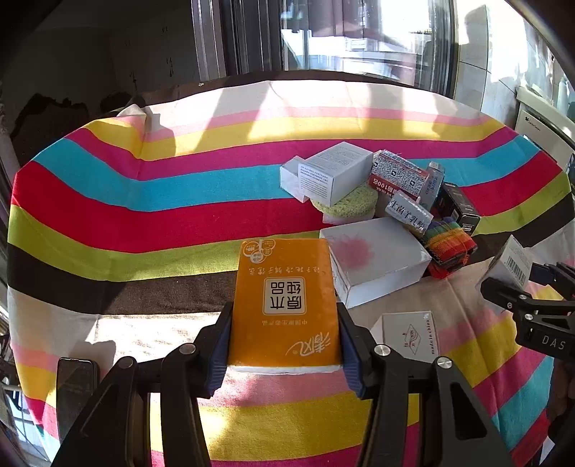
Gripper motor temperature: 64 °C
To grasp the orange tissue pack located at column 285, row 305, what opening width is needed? 50 mm
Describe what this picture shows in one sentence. Black robot grippers are over a table with a colorful striped cloth, with an orange package between the nearest fingers and a pile of small boxes and other items behind it.
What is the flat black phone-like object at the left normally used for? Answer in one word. Communication
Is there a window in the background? Yes, there is a window at the back of the room.
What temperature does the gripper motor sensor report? 64 °C
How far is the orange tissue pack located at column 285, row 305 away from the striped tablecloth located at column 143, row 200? 282 mm
